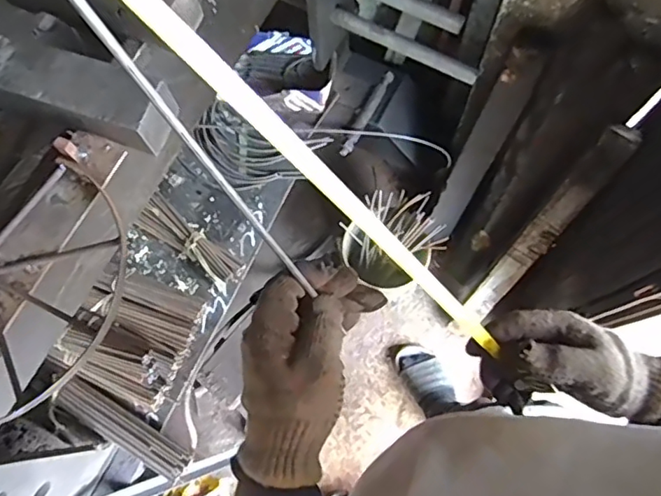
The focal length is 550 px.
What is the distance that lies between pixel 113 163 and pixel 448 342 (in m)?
1.026

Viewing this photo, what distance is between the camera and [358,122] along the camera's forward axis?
3.547ft

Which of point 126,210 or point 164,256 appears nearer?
point 126,210

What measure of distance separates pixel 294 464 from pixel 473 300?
962 millimetres

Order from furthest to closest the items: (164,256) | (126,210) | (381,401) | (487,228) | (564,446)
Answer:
(381,401) > (487,228) > (164,256) > (126,210) > (564,446)

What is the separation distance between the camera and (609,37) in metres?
0.858

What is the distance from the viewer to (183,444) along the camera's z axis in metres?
1.163

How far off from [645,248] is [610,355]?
44.7cm

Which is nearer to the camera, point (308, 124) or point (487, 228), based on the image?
point (308, 124)

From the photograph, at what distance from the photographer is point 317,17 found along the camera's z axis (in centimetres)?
85.1

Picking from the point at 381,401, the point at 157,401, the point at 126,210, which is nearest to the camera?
the point at 126,210

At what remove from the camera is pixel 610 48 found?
86.7cm

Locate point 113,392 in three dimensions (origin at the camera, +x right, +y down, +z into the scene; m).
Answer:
(-0.367, 0.244, 0.950)

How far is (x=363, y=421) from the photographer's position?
1.329 metres

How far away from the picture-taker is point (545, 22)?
915mm

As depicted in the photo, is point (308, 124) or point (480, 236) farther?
point (480, 236)

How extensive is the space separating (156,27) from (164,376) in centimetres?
79.3

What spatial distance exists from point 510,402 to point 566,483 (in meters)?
0.147

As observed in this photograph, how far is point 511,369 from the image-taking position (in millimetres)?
457

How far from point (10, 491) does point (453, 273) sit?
3.384 feet

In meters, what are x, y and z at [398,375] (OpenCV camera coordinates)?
(0.164, 0.307, 1.333)

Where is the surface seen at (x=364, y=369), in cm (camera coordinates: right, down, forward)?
(8.4, 29.5, 135.2)

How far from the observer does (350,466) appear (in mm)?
1299
